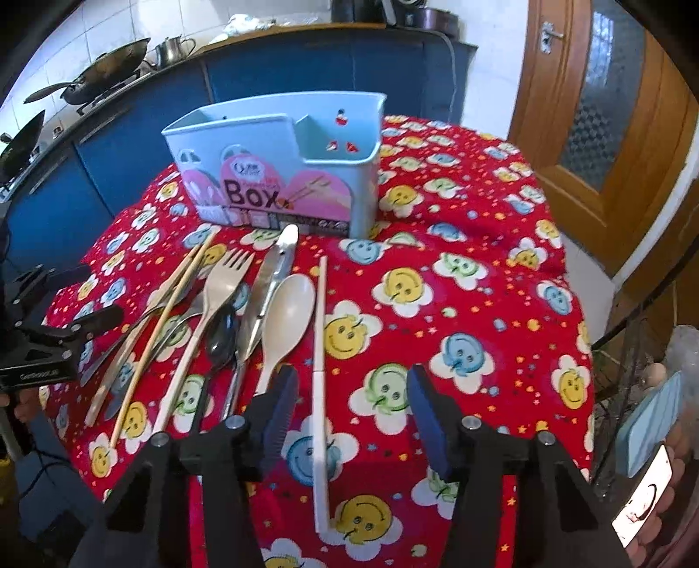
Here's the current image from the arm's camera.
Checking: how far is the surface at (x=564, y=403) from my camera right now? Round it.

12 centimetres

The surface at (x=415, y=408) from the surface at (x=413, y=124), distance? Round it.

42 centimetres

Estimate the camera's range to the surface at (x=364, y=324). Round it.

16 centimetres

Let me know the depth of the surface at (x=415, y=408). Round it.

10 centimetres

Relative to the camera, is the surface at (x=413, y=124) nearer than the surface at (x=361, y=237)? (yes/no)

no

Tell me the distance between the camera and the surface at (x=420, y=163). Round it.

28 centimetres

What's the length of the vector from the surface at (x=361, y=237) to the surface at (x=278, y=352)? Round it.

12 centimetres

